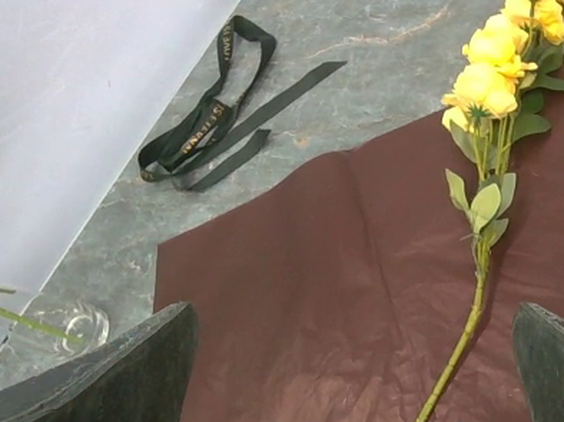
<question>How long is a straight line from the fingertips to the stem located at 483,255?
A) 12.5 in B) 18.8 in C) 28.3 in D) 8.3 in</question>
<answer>A</answer>
